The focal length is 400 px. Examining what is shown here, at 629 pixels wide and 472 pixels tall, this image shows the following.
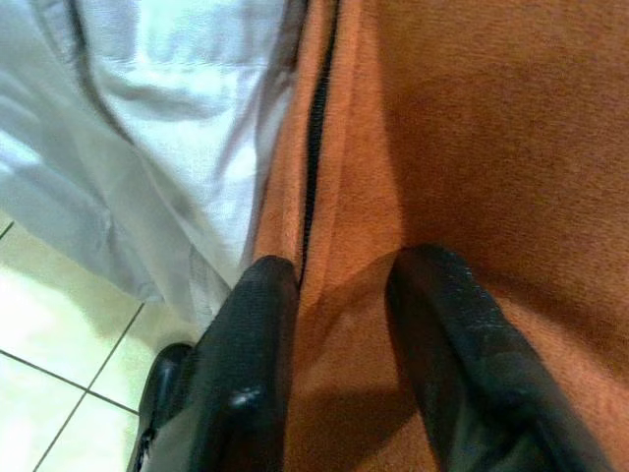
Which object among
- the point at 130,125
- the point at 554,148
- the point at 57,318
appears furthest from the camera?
the point at 57,318

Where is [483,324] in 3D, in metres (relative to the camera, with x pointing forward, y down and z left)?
(0.065, 0.014, -0.027)

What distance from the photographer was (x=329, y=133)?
0.293ft

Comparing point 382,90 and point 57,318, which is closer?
point 382,90

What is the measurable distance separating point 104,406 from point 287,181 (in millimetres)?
552

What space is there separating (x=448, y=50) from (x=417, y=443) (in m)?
0.09

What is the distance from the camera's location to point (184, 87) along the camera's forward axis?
0.09 meters

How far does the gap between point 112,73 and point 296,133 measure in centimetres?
4.2

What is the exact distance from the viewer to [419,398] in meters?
0.08

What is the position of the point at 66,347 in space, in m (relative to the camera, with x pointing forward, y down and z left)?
(0.504, 0.143, 0.320)

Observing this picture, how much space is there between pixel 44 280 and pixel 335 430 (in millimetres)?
531

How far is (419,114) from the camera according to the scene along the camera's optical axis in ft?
0.28

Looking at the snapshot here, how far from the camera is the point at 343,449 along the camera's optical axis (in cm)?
9.7

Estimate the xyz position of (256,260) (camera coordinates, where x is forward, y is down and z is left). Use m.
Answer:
(0.099, 0.006, 0.015)

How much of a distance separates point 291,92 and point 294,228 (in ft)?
0.11

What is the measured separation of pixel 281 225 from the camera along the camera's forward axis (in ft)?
0.32

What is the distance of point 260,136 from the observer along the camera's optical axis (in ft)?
0.33

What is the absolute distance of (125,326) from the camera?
528 mm

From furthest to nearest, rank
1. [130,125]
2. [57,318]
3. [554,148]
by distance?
[57,318]
[130,125]
[554,148]

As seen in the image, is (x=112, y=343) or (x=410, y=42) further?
(x=112, y=343)

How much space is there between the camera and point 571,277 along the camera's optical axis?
0.255 feet

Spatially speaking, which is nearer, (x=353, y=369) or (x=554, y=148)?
(x=554, y=148)

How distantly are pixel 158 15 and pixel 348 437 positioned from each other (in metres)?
0.11
